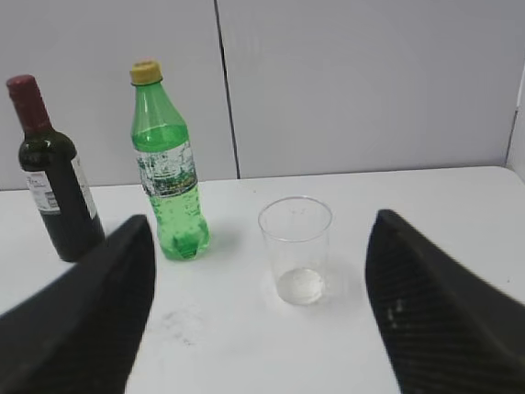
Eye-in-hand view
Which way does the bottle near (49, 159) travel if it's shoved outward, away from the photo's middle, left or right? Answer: Left
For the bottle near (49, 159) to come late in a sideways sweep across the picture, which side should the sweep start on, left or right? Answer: Right
